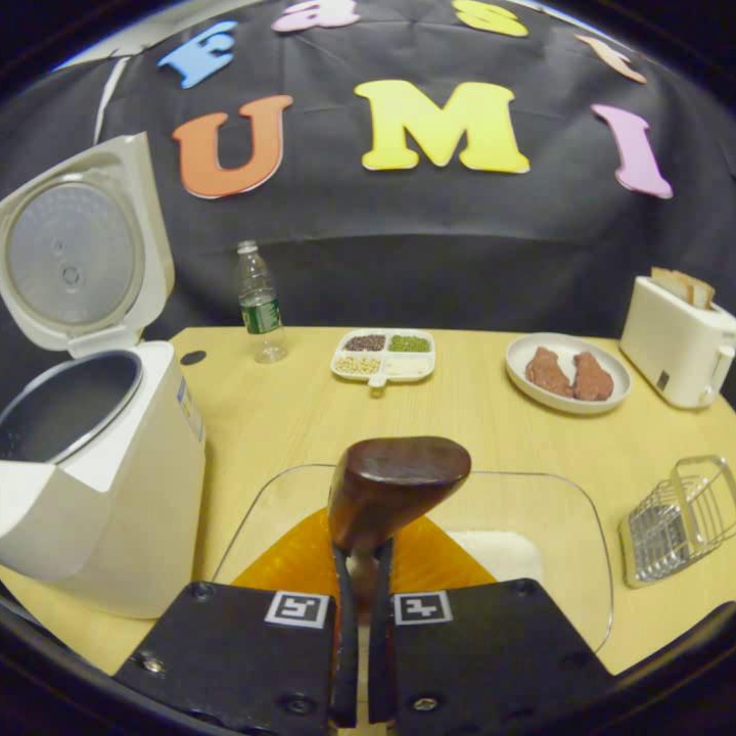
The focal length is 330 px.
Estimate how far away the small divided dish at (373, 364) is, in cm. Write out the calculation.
True size: about 16.6 cm
Edges: (331, 357), (434, 357)
Size in pixels = 434 - 331 = 103 px
Depth = focal length * true size / size in pixels = 330 * 16.6 / 103 = 53.2 cm
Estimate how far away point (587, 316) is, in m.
0.621
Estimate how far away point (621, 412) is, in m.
0.344
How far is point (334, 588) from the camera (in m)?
0.077
